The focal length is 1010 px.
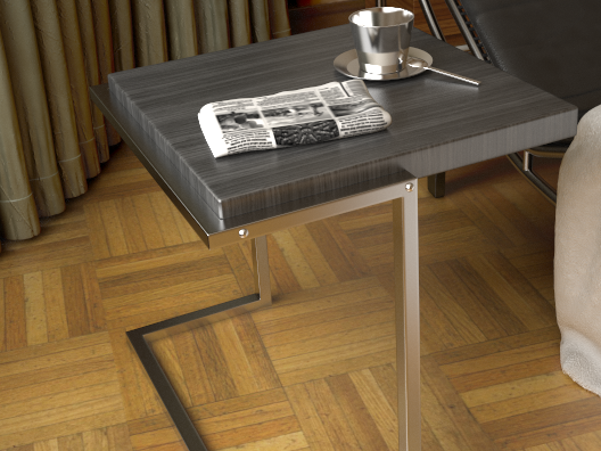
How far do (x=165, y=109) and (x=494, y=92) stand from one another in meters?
0.46

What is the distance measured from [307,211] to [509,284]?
33.0 inches

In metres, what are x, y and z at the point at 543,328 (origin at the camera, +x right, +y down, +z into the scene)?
(0.42, 0.18, 1.81)

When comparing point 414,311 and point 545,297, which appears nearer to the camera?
point 414,311

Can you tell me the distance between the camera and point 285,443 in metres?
1.59

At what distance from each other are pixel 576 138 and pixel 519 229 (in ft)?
1.67

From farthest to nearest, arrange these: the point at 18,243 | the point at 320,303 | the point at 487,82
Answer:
1. the point at 18,243
2. the point at 320,303
3. the point at 487,82

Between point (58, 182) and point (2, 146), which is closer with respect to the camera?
point (2, 146)

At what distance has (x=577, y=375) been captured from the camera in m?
1.67

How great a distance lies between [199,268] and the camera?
6.69ft

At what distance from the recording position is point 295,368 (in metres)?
1.74

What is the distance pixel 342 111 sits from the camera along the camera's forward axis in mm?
1334

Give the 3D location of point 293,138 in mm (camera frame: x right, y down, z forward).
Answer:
(-9, -111, 1281)

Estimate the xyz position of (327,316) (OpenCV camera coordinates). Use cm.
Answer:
(5, 16, 187)

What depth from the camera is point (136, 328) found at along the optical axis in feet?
6.13

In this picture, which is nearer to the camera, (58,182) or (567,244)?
(567,244)

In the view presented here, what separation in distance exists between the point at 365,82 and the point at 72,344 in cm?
76

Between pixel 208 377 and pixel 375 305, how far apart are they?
1.15 feet

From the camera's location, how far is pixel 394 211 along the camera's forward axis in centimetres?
128

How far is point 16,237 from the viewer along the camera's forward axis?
7.00 ft

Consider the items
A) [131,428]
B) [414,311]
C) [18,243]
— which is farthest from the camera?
[18,243]

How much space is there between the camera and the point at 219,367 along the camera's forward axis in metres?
1.76

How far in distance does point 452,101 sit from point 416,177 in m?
0.19
